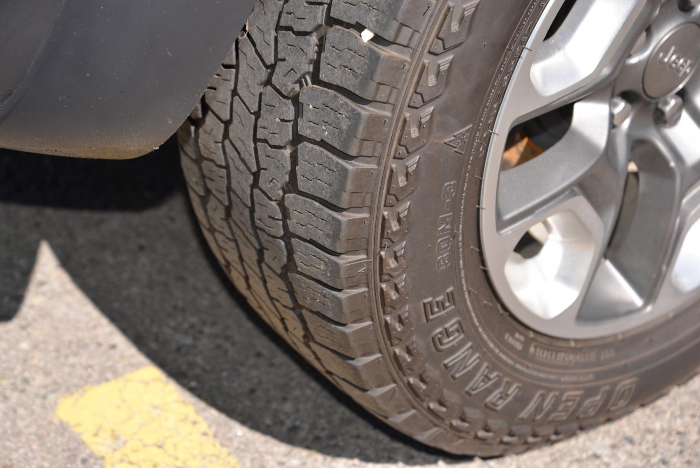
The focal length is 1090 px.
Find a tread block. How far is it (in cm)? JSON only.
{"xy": [341, 122], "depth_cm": 56.9}
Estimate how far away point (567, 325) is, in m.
0.703
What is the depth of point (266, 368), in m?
0.817
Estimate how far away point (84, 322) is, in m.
0.840
